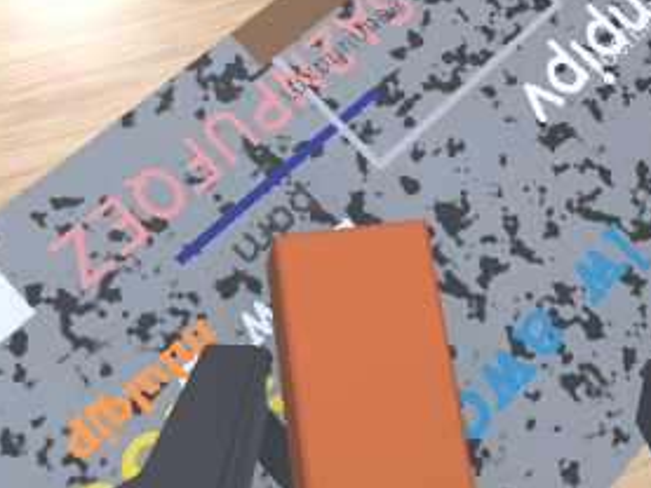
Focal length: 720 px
From the viewpoint of this shot, is the block at x=372, y=418 under 430 mm away? (Y/N)
Answer: Y.
I'd like to know which is nearer the camera: pixel x=5, y=439 or pixel x=149, y=8.
Answer: Pixel x=5, y=439.
Please determine whether pixel x=445, y=12 is closer to the camera than pixel x=27, y=294. (Y/N)
Answer: N.
Pixel x=229, y=177 — depth, in millimetres?
Answer: 252 mm.
Any idea how far pixel x=445, y=12 is from the block at x=372, y=418, in millimetres?
Answer: 164 mm.
Please tell me the depth of pixel x=186, y=238 as seen from the camera. Use millimetres.
Answer: 246 mm.
Could you estimate how far pixel x=285, y=280 is from the camera, in millimetres?
Answer: 198 mm.
